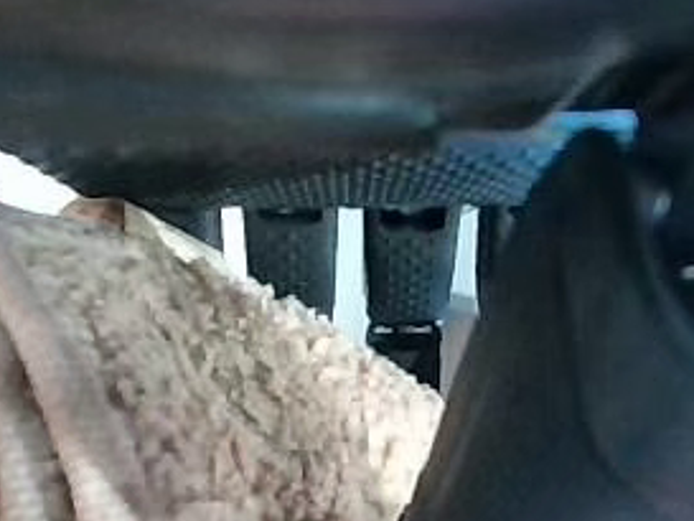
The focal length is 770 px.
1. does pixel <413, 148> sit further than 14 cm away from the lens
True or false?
False.
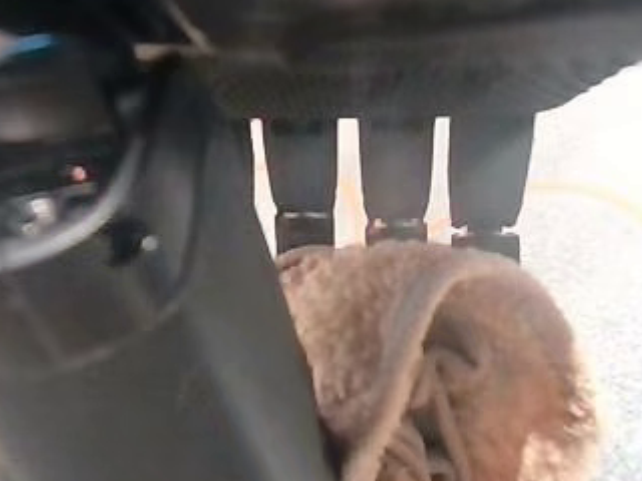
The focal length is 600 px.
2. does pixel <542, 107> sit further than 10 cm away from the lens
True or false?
False.
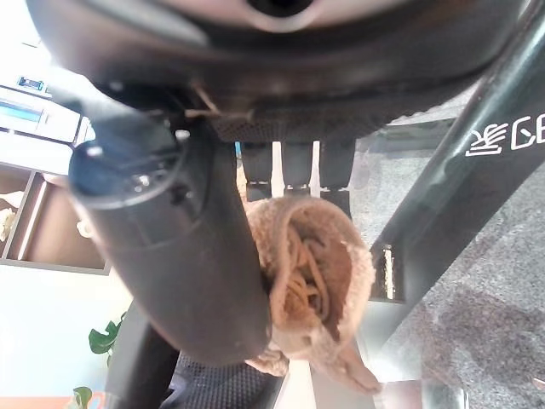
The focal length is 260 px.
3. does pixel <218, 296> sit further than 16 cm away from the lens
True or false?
False.
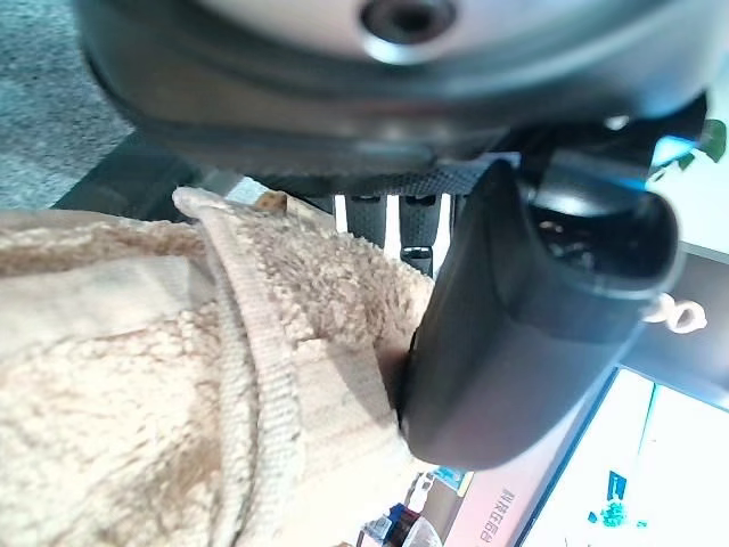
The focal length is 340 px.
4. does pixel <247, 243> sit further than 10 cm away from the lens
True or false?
False.
